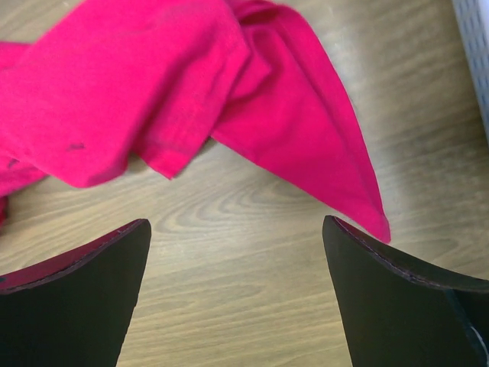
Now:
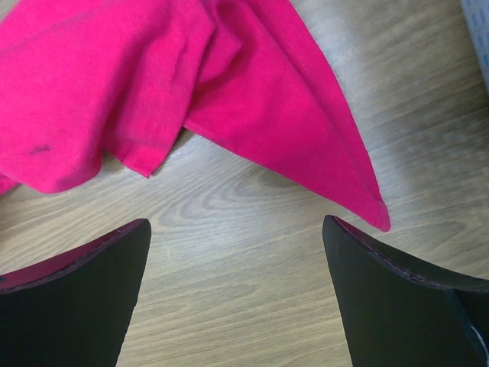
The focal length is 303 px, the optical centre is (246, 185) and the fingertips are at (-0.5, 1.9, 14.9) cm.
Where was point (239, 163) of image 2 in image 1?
[256, 172]
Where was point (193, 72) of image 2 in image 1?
[227, 89]
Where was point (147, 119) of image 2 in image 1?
[178, 127]
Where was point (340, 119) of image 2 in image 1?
[351, 139]
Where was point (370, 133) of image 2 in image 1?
[378, 154]
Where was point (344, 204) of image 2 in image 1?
[350, 215]
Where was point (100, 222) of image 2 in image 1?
[120, 218]
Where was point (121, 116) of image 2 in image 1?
[154, 123]
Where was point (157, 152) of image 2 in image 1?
[181, 157]
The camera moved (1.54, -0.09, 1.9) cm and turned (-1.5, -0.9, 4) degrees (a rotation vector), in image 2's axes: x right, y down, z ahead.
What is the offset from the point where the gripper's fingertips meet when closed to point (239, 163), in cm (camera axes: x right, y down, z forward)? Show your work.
Same point in image 1: (256, 172)
Lens distortion: small
Without the rotation = (256, 172) rotated by (1.5, 0.9, -4) degrees = (260, 163)
Disparity in x = 260 - 239 = 21 px
Pixels from centre = 260 - 246 = 14 px
Depth = (focal length × move right - pixels from centre × move ahead) / disparity = (303 × 1.54 - 14 × 1.9) / 21 = (466.62 - 26.6) / 21 = 440.02 / 21 = 21.0 cm
Right of the camera = (x - centre x) × depth / focal length = (239 - 246) × 21.0 / 303 = -0.5 cm
Down from the camera = (y - centre y) × depth / focal length = (163 - 185) × 21.0 / 303 = -1.5 cm
Offset = (right, down, depth) - fingertips = (-0.5, -1.5, 21.0) - (-0.5, 1.9, 14.9) = (0.0, -3.4, 6.1) cm
Is that point where the fingertips would close? no
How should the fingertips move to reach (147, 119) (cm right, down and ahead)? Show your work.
Same point in image 1: (178, 127)
Lens distortion: small
Without the rotation = (178, 127) rotated by (1.5, 0.9, -4) degrees = (178, 124)
Disparity in x = 178 - 147 = 31 px
Pixels from centre = 178 - 246 = -68 px
Depth = (focal length × move right - pixels from centre × move ahead) / disparity = (303 × 1.54 - (-68) × 1.9) / 31 = (466.62 - (-129.2)) / 31 = 595.82 / 31 = 19.2 cm
Right of the camera = (x - centre x) × depth / focal length = (147 - 246) × 19.2 / 303 = -6.3 cm
Down from the camera = (y - centre y) × depth / focal length = (119 - 185) × 19.2 / 303 = -4.2 cm
Offset = (right, down, depth) - fingertips = (-6.3, -4.2, 19.2) - (-0.5, 1.9, 14.9) = (-5.8, -6.1, 4.3) cm
Is that point where the fingertips would close? no
